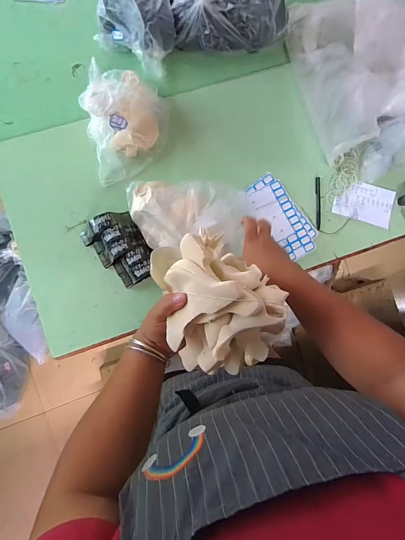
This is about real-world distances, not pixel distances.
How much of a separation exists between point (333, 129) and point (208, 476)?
2.515ft

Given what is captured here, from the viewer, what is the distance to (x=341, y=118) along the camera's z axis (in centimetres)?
72.1

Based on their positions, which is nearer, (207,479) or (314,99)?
(207,479)

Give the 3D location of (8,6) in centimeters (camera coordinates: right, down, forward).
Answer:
(-47.6, -64.5, 74.3)

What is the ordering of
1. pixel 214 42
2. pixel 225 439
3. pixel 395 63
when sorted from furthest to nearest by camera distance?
1. pixel 395 63
2. pixel 214 42
3. pixel 225 439

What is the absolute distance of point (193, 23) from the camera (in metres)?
0.681

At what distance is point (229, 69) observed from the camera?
80.3 cm

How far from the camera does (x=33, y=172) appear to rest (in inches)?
28.59

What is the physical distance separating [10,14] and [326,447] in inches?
42.48

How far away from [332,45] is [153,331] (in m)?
0.835

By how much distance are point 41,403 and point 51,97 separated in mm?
1222

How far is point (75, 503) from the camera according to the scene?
1.030 ft

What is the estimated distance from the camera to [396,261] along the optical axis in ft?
5.079

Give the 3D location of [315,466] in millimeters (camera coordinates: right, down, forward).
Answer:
(78, 135, 209)

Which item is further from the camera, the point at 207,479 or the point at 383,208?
the point at 383,208

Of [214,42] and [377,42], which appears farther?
[377,42]

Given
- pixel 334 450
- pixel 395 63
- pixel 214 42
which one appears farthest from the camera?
pixel 395 63

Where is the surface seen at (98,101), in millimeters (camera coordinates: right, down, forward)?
(-215, -348, 625)

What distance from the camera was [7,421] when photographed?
1258 millimetres

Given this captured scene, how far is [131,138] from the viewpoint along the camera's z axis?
0.703m

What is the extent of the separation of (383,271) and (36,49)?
5.403 feet

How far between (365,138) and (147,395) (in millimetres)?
736

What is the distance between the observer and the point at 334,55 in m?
0.753
